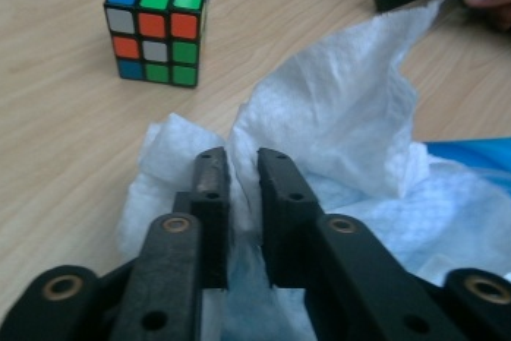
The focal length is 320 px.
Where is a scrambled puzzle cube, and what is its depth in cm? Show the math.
Pixel: (155, 16)
Edges: (109, 27), (200, 38)
Span in the image = √((200 − 109)² + (38 − 27)²) = 92 px
Actual span ≈ 5.5 cm
Distance from the camera = focal length × actual span ÷ span in the image = 320 × 5.5 ÷ 92 = 19.1 cm
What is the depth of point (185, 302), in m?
0.051
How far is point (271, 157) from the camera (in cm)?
10.1
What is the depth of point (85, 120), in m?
0.202
